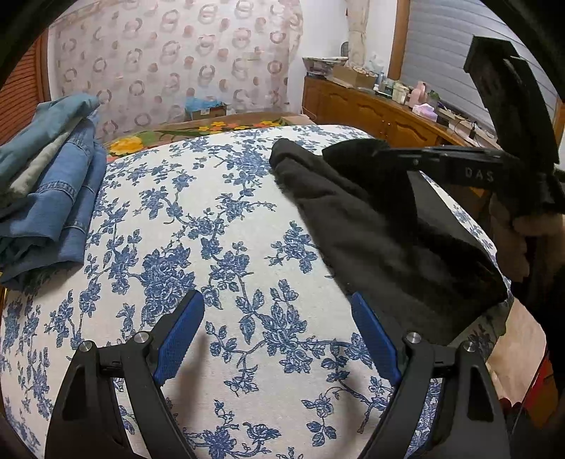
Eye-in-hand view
Looking at this photo, is the wooden dresser at [381, 113] farther from the camera than the spot at pixel [282, 319]? (yes/no) -> Yes
How far does the blue-flowered white sheet at [219, 219] lie from the point of view of this shot? -> Maybe 19.8 cm.
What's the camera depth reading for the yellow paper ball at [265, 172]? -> I can't tell, because I don't see any yellow paper ball.
Estimate depth: the spot at pixel [104, 227]. -> Its depth is about 17.9 cm.
